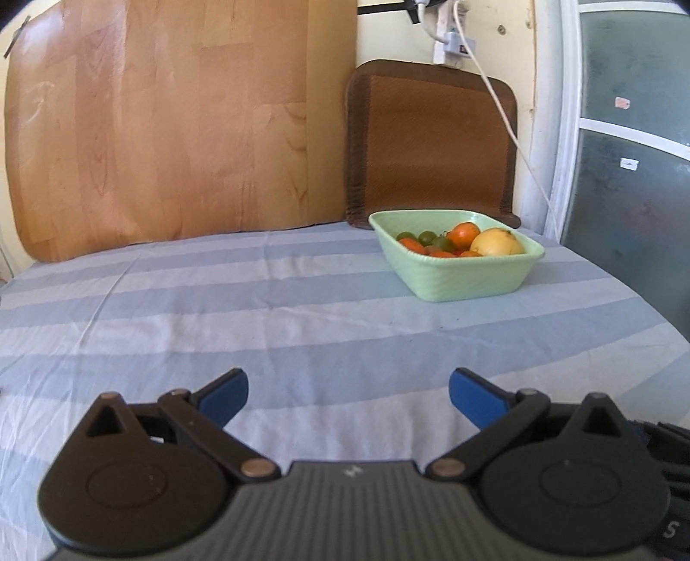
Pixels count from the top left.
Q1. Of the surface at 409,154 and the surface at 382,406, which sits deeper in the scene?
1) the surface at 409,154
2) the surface at 382,406
A1. 1

Q2. What's the camera's distance to the surface at 534,312?
1) 0.607 metres
2) 0.143 metres
3) 0.294 metres
4) 0.069 metres
A2. 3

Q3. Could you check which is nearer to the camera, the surface at 446,355 or the surface at 442,216?
1) the surface at 446,355
2) the surface at 442,216
A3. 1

